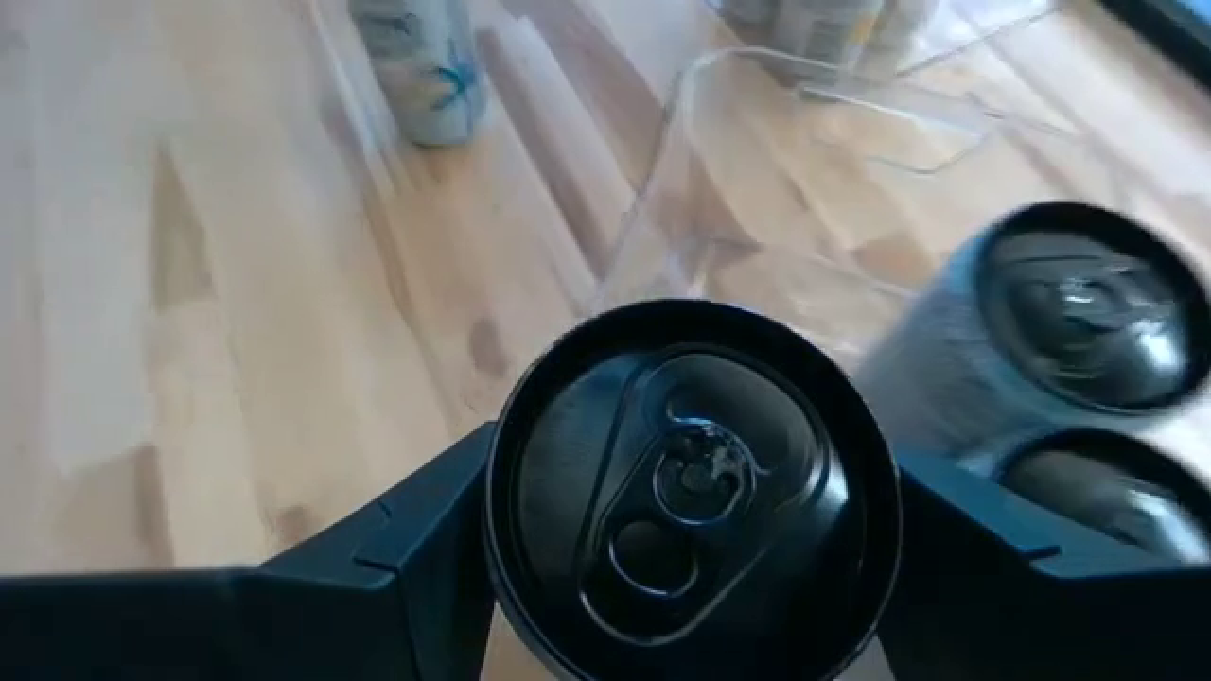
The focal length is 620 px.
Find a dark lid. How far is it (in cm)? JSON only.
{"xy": [695, 492], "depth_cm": 7.8}
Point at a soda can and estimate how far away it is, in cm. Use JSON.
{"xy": [1053, 333], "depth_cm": 12.7}
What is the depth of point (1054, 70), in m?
0.397
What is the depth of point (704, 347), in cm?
8.8
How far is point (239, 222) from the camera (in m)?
0.336
